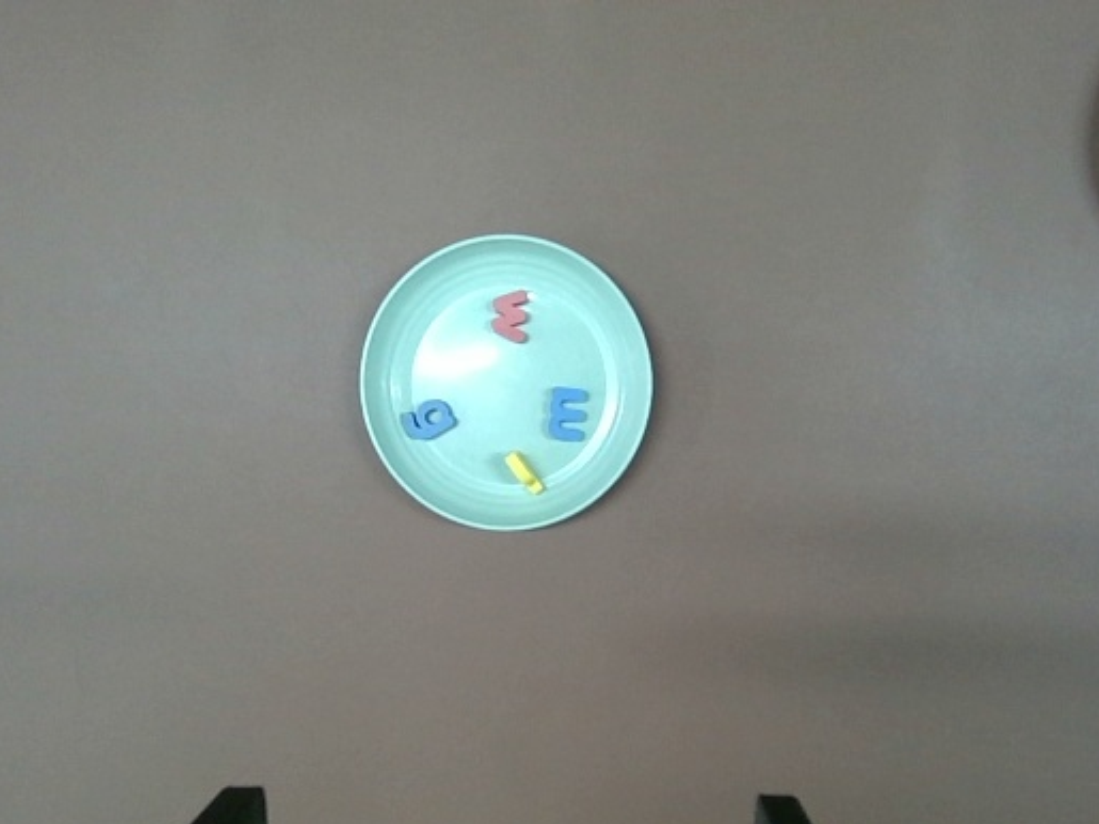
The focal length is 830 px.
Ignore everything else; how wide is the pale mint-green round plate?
From the image, the width of the pale mint-green round plate is estimated at 199 mm.
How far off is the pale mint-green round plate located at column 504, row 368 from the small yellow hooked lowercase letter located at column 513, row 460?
The actual distance between the small yellow hooked lowercase letter located at column 513, row 460 and the pale mint-green round plate located at column 504, row 368 is close to 65 mm.
